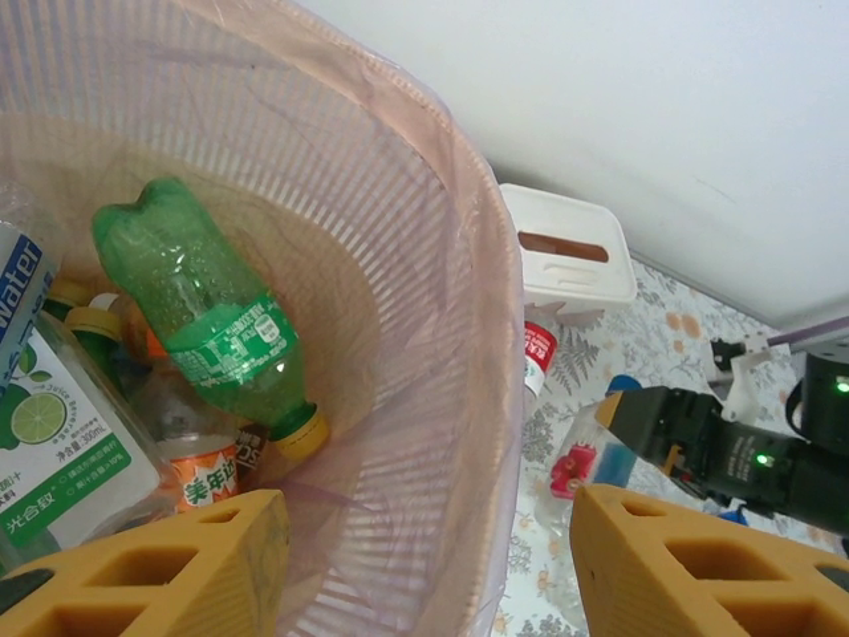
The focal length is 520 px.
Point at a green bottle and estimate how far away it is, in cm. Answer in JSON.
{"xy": [214, 315], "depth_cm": 24.9}
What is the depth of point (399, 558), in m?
0.18
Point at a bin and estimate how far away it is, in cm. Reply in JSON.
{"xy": [346, 185], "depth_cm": 25.6}
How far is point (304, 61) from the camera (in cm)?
20.5
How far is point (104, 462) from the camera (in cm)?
22.4
